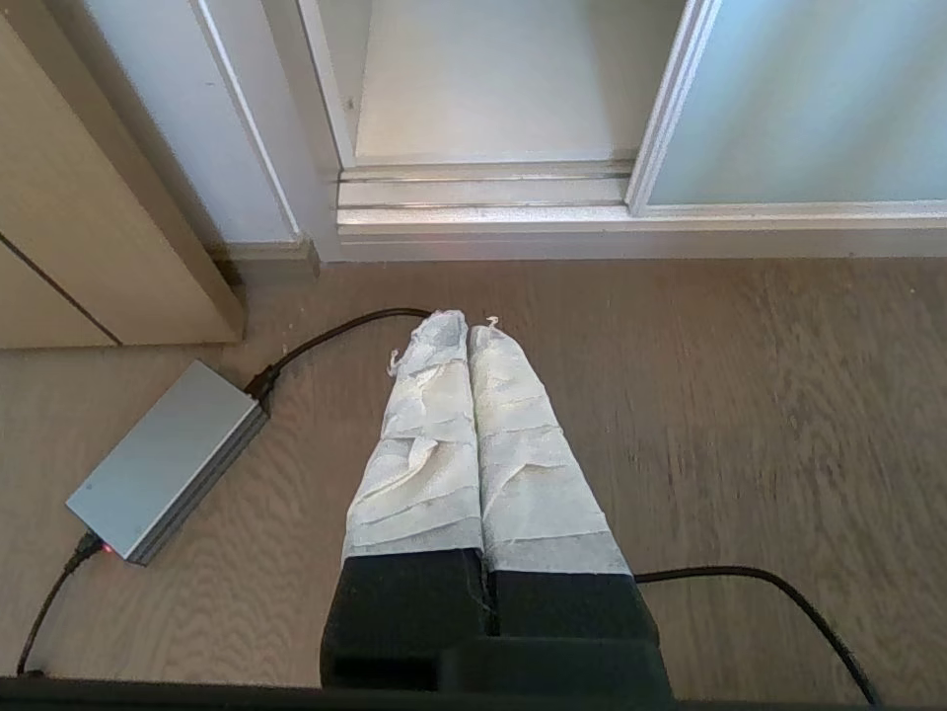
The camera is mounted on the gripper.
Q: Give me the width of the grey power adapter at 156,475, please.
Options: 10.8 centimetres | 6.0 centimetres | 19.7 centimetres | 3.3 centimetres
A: 10.8 centimetres
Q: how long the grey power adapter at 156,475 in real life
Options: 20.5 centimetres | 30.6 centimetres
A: 20.5 centimetres
